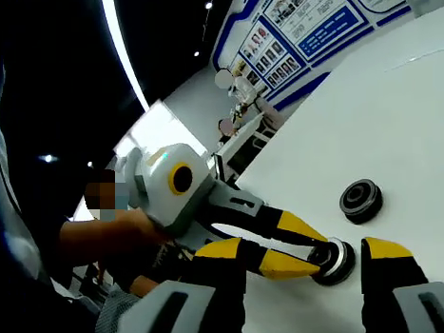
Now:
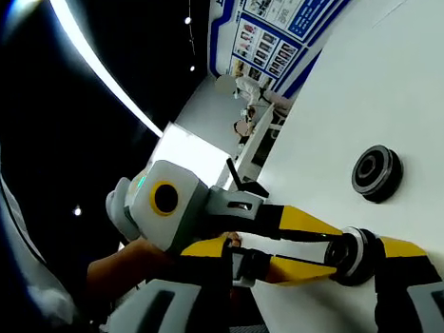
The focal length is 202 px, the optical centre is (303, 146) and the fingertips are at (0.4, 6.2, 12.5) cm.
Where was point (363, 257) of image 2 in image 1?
[342, 262]
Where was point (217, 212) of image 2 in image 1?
[219, 204]
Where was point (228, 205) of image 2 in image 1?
[231, 199]
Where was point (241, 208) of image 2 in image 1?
[243, 205]
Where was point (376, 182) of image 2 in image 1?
[361, 207]
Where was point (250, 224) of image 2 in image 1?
[249, 219]
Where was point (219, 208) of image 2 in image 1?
[221, 201]
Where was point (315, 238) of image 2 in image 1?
[303, 242]
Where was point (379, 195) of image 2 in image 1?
[360, 218]
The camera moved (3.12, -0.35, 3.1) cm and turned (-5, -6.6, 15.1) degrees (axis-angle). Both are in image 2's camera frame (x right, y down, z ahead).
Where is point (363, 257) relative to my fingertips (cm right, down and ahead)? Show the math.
Same point in image 1: (342, 262)
Lens distortion: large, but it mostly cancels out here
Corrected for the turn = (342, 262) rotated by (5, 6.6, -15.1) degrees = (391, 227)
Shift in y = 227 - 257 = -30 px
Pixels from centre = 227 - 146 = 81 px
Depth = (focal length * move down - pixels from centre * move ahead) / shift = (202 * (-0.35) - 81 * 3.1) / (-30) = (-70.7 - 251.1) / (-30) = -321.8 / (-30) = 10.7 cm
Right of the camera ≈ 3.7 cm
Down from the camera ≈ 6.9 cm
Offset = (right, down, depth) - fingertips = (3.7, 6.9, 10.7) - (0.4, 6.2, 12.5) = (3.3, 0.7, -1.8) cm
Would closing now pinch that exact spot? maybe
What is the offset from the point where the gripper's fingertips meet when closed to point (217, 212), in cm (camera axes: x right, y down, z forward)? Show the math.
Same point in image 1: (219, 204)
Lens distortion: too large to triangulate
Depth ≈ 15.5 cm
Right of the camera ≈ -7.4 cm
Down from the camera ≈ 5.7 cm
Offset = (right, down, depth) - fingertips = (-7.4, 5.7, 15.5) - (0.4, 6.2, 12.5) = (-7.8, -0.5, 3.0) cm
Would closing now pinch that exact spot? no
